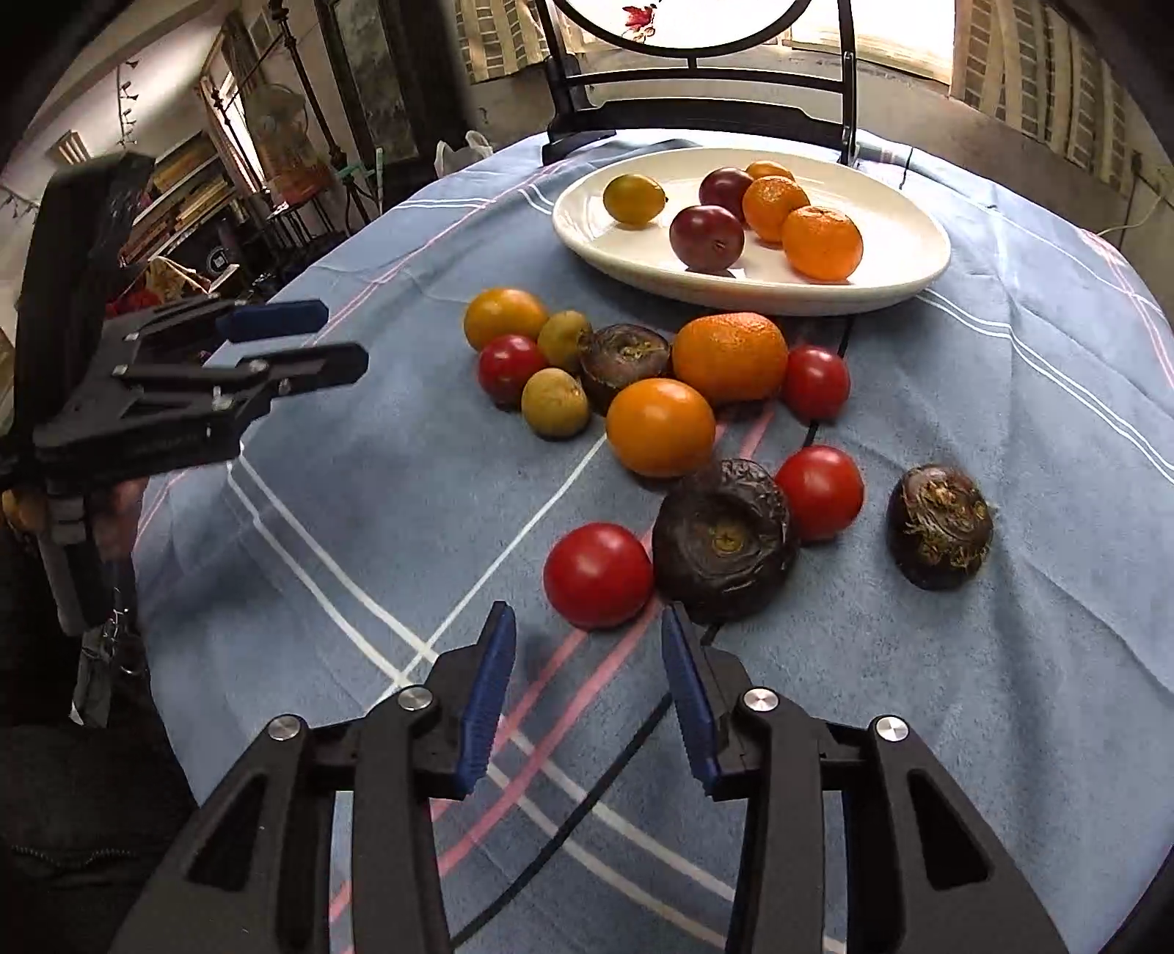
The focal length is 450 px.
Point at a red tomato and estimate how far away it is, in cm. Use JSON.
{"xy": [599, 575], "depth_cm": 12.0}
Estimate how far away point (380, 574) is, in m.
0.158
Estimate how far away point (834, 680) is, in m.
0.111
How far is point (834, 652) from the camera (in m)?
0.115
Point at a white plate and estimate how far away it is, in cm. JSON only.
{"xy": [903, 241], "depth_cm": 20.4}
